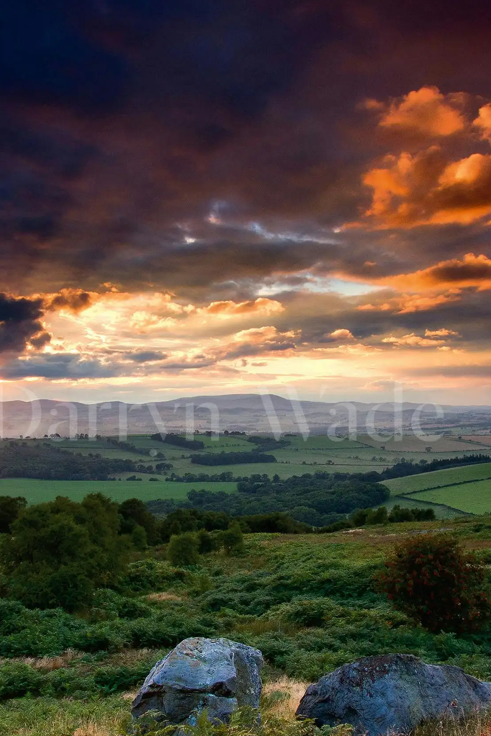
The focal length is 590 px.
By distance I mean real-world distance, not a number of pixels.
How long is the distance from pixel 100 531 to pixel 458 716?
97.4ft

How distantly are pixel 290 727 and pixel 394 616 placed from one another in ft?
51.7

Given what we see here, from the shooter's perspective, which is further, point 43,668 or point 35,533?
point 35,533

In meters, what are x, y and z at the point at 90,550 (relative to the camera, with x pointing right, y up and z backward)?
(-8.55, -10.49, -30.85)

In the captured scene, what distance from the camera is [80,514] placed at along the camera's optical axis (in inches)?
1346

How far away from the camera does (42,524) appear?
31589 mm

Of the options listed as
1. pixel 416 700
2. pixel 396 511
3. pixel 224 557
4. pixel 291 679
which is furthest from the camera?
pixel 396 511

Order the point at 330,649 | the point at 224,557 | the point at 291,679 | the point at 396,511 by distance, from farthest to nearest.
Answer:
the point at 396,511 → the point at 224,557 → the point at 330,649 → the point at 291,679

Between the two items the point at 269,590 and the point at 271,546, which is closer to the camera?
the point at 269,590

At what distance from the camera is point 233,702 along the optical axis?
7.87m

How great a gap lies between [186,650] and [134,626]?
14587mm

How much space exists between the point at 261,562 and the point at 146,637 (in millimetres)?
21611

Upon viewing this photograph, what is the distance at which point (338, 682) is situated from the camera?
26.9ft

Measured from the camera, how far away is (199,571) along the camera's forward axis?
125 feet

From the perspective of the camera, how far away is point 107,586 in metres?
32.5

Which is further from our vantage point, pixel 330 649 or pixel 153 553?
pixel 153 553

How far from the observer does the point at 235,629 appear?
70.9ft

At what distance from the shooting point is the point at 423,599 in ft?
59.8

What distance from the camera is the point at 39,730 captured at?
379 inches

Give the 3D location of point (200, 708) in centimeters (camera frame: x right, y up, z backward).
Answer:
(-61, -469, -739)

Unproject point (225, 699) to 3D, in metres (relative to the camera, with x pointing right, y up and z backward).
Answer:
(-0.30, -4.83, -7.86)

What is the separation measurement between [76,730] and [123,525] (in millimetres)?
52791

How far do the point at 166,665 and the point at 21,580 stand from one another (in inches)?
933
